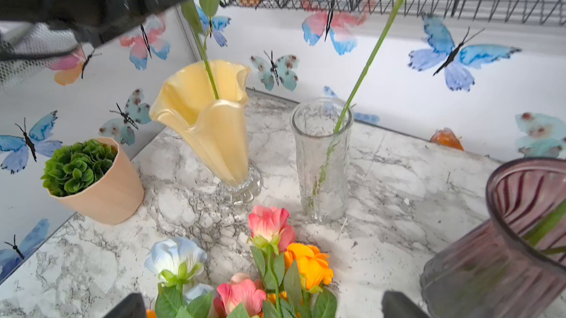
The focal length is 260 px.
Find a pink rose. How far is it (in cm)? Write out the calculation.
Location: (238, 291)
Edges: (219, 296), (265, 293)
Size in the image = √((265 − 219)² + (296 − 293)²) = 46 px
Real size ≈ 5.9 cm
Depth = focal length × real size / size in the image = 260 × 5.9 / 46 = 33.3 cm
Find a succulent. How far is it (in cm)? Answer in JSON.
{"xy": [78, 164], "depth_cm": 46.2}
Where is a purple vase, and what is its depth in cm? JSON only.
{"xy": [492, 283], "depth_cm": 24.4}
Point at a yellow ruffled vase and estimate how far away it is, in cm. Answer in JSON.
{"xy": [207, 122], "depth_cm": 33.0}
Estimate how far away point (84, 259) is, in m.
0.487
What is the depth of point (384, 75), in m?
0.499
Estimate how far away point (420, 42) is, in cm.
42.9
